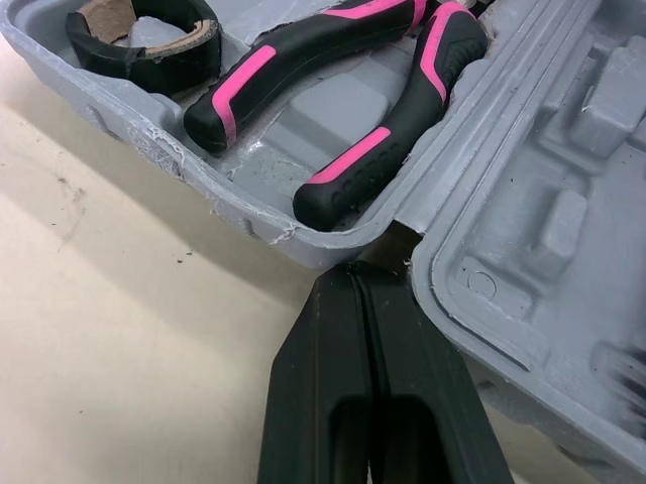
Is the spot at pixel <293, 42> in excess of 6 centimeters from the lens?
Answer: yes
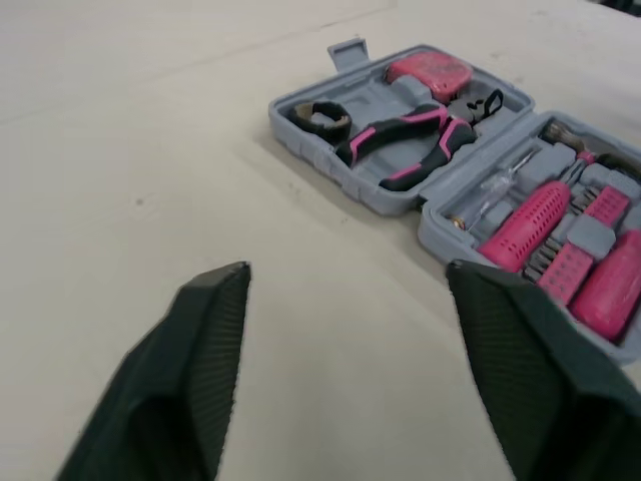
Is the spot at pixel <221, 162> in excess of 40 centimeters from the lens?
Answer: no
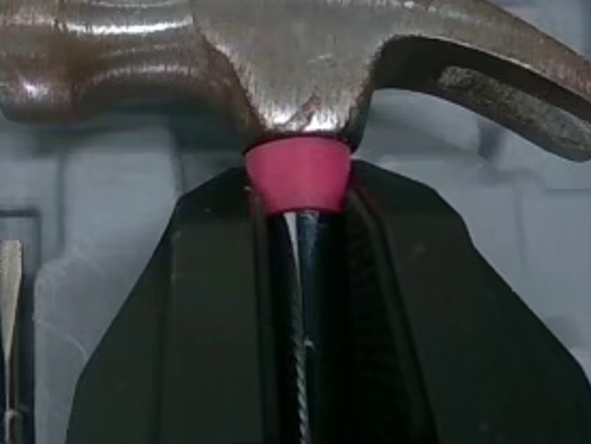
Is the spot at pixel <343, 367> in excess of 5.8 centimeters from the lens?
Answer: yes
